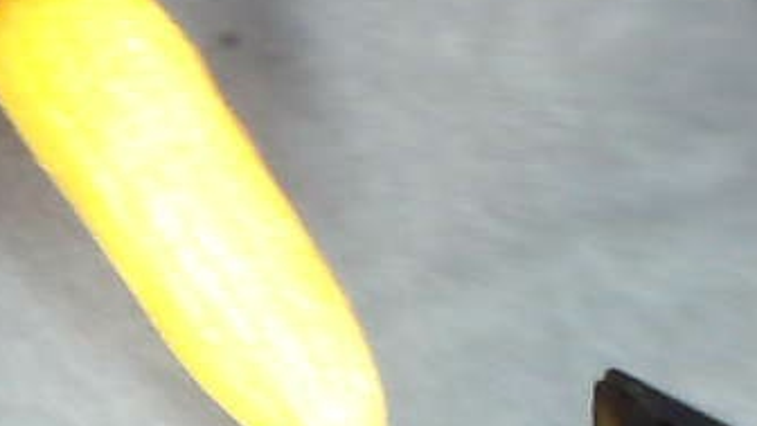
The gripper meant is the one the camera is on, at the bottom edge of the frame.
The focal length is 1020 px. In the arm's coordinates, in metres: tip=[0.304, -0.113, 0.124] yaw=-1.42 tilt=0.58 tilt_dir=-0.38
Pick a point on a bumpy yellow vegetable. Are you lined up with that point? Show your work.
Bumpy yellow vegetable: pixel (109, 93)
Going straight down, the gripper lands at: (101, 377)
Offset right in the picture ≈ -0.006 m
Offset up in the picture ≈ 0.060 m
Picture right, in the arm's axes = (cos(yaw), sin(yaw)) = (cos(-1.42), sin(-1.42)) = (0.150, -0.989)
Picture up, in the arm's axes = (-sin(yaw), cos(yaw)) = (0.989, 0.150)
Move = offset right · picture right + offset up · picture up = -0.006 · (0.150, -0.989) + 0.060 · (0.989, 0.150) = (0.058, 0.015) m
New position = tip + move = (0.304, -0.113) + (0.058, 0.015) = (0.362, -0.098) m
Distance to move = √(0.058² + 0.015²) = 0.060 m
Lined up (within 0.02 m)? 0.060 ≥ 0.02, so no
